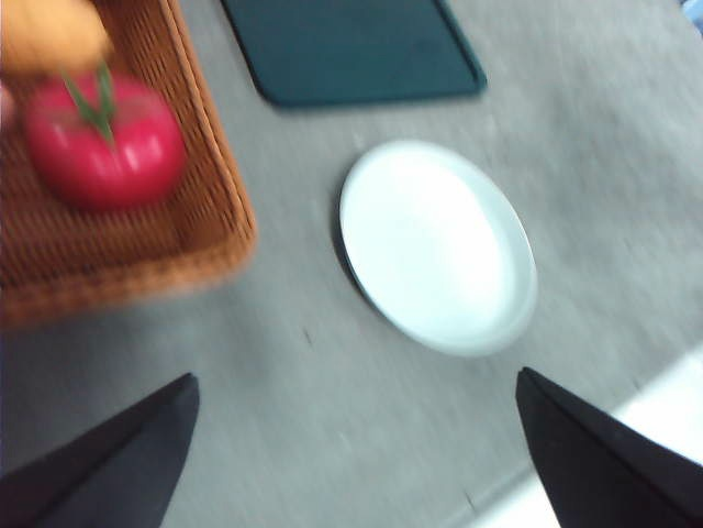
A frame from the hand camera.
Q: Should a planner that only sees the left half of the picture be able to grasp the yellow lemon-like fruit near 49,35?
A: yes
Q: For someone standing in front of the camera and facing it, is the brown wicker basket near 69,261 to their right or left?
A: right
